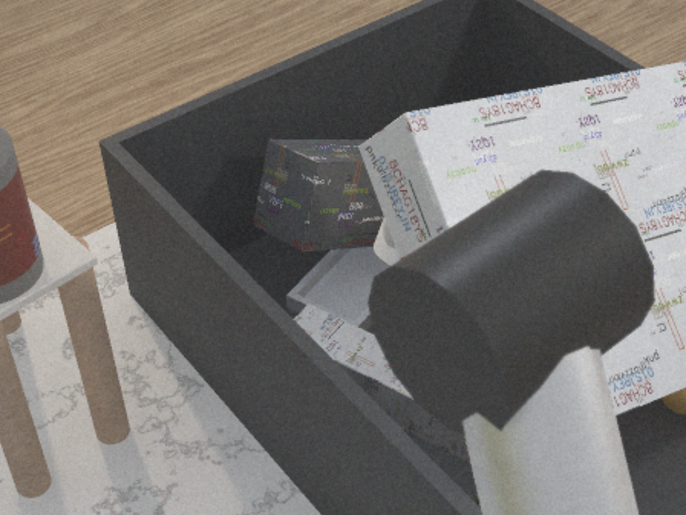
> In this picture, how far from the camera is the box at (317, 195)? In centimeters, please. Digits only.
98
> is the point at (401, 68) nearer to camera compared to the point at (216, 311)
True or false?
false
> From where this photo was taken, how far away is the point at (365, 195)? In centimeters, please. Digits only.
102
